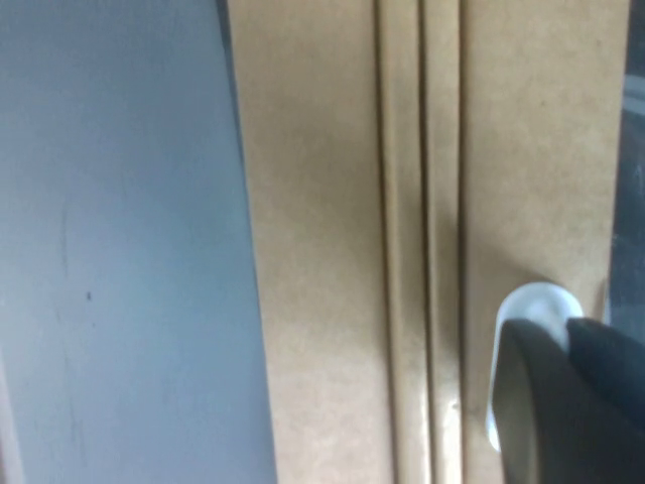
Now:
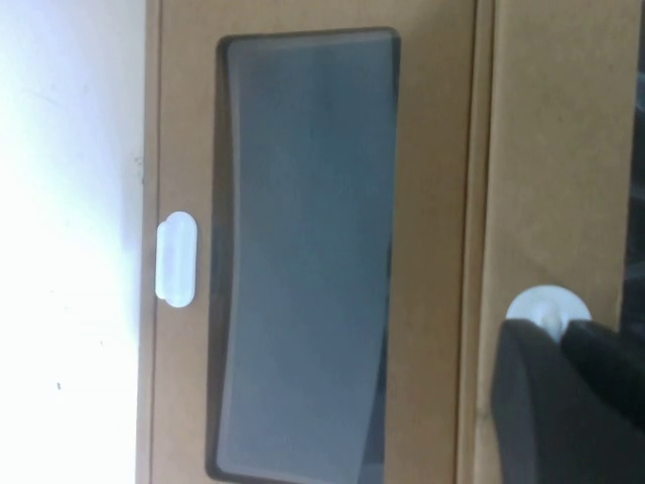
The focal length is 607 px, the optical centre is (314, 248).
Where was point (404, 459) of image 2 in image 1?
out of view
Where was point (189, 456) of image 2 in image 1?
out of view
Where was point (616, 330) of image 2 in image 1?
on the gripper
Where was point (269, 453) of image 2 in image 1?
out of view
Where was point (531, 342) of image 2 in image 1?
on the gripper
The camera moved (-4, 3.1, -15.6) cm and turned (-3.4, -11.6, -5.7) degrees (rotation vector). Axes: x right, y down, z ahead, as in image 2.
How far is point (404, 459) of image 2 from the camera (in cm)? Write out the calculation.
Same point in image 1: out of view, so can't triangulate
Depth ≈ 12.8 cm
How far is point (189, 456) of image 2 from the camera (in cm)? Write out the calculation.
Same point in image 1: out of view, so can't triangulate
Depth ≈ 13.9 cm
